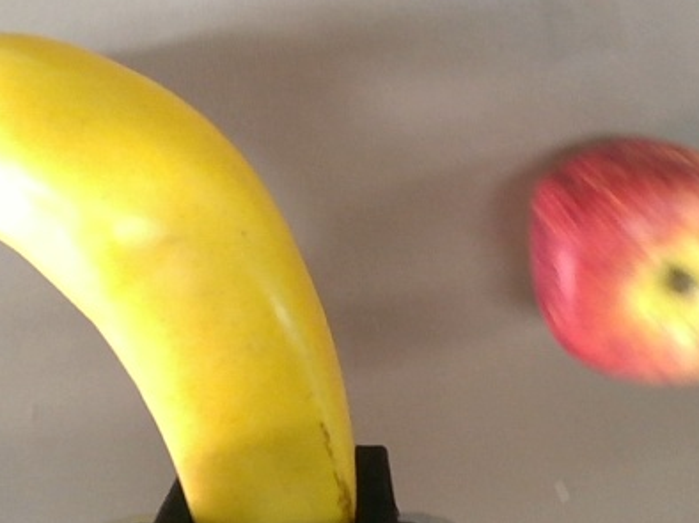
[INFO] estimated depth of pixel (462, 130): 229 mm
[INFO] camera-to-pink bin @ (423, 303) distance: not in this picture
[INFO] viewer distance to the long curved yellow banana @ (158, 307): 112 mm
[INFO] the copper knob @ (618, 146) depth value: copper knob not visible
